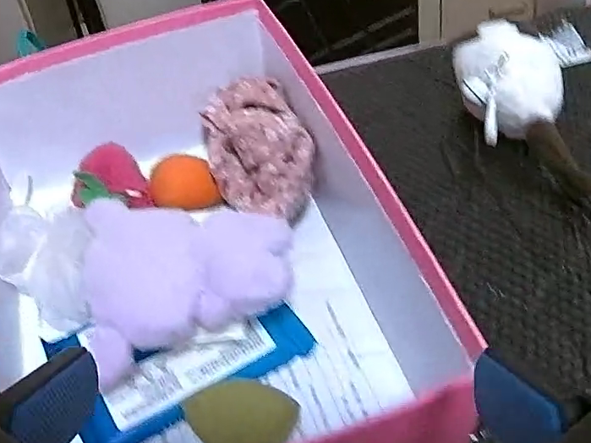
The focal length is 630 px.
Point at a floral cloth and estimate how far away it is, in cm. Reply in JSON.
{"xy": [258, 141], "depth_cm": 35.8}
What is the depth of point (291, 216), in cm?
36.2
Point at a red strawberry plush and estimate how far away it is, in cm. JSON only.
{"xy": [106, 175], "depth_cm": 37.0}
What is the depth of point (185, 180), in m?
0.379
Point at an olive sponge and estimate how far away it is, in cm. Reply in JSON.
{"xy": [243, 418], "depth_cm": 28.5}
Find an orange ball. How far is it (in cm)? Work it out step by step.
Location: (184, 183)
Edges: (149, 182), (216, 182)
Size in the image = 216 - 149 = 67 px
True size ~ 4.1 cm
Distance from the camera = focal length * true size / size in the image = 630 * 4.1 / 67 = 38.6 cm
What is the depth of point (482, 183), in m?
0.405
